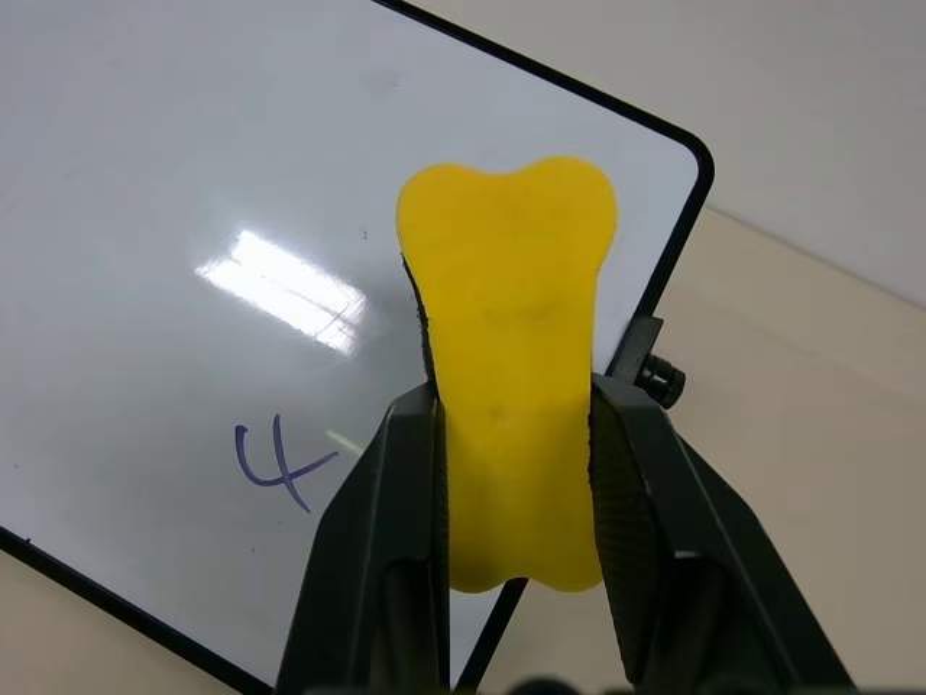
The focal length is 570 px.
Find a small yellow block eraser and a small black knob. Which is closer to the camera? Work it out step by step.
Small yellow block eraser: pixel (507, 249), depth ≈ 9.2 cm
Small black knob: pixel (660, 380), depth ≈ 15.4 cm
Compare the depths: 9.2 < 15.4
Closer: small yellow block eraser
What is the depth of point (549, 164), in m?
0.093
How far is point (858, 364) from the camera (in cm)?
17.7
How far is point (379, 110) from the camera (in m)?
0.172
